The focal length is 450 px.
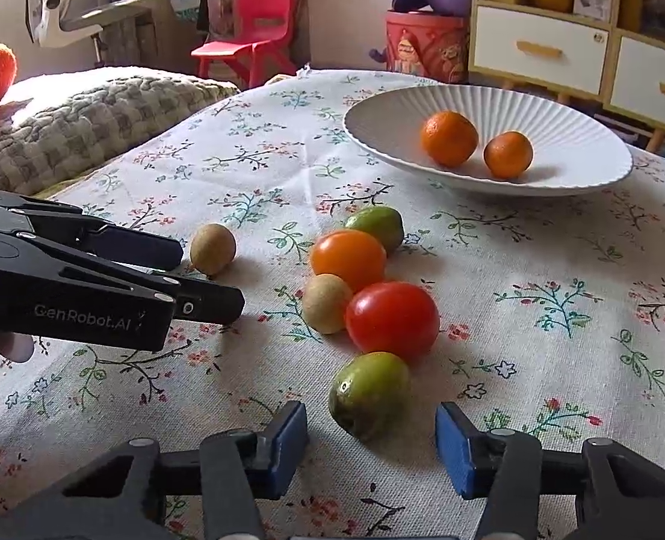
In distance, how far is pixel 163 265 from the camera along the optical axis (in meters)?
0.224

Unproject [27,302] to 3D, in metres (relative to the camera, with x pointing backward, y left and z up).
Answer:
(-0.108, 0.089, -0.007)

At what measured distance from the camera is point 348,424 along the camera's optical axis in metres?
0.146

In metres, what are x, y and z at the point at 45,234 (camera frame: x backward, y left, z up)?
(-0.177, 0.134, 0.019)

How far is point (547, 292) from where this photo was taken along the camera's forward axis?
21.0cm

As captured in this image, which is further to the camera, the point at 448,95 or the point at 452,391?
the point at 448,95

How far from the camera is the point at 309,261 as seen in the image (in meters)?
0.220

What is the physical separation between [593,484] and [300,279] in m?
0.180

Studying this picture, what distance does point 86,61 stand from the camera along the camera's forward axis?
1.559m

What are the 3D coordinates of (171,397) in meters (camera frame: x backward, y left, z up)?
(-0.171, 0.067, -0.051)

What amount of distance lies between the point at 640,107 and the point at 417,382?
1131 mm

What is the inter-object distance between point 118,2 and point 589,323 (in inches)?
71.72

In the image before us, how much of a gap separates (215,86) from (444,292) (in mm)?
447

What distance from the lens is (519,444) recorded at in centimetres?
8.3

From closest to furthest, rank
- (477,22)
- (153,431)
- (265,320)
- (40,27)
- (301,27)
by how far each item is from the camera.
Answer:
(153,431), (265,320), (477,22), (40,27), (301,27)

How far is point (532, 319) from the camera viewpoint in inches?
7.72

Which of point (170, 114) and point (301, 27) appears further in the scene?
point (301, 27)

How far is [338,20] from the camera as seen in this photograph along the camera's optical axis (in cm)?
154.8

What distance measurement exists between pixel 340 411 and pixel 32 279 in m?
0.108

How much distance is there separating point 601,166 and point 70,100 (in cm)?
50.2

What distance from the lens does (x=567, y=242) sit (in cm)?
24.2

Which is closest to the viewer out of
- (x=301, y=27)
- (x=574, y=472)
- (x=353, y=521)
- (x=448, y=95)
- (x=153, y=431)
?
(x=574, y=472)
